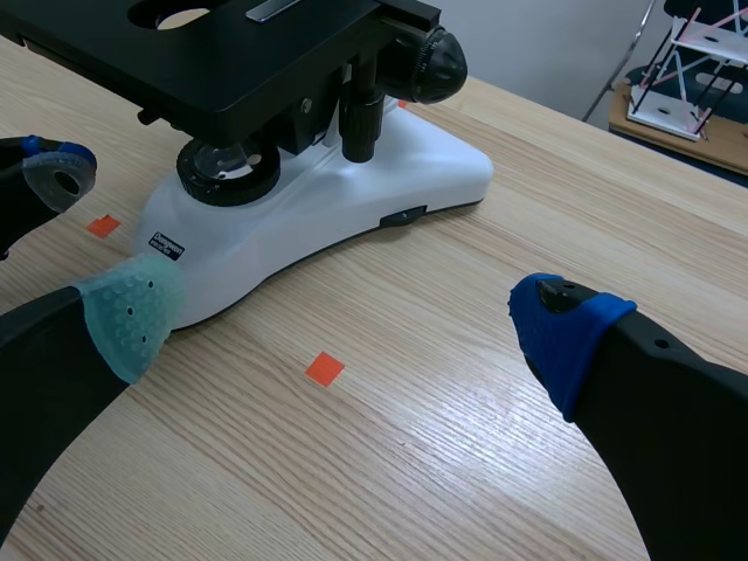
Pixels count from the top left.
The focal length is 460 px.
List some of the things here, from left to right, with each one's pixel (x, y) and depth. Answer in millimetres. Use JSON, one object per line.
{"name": "orange tape square", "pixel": [102, 227], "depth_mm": 358}
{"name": "black and white microscope", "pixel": [303, 145], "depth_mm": 308}
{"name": "orange tape square", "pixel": [325, 368], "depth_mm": 308}

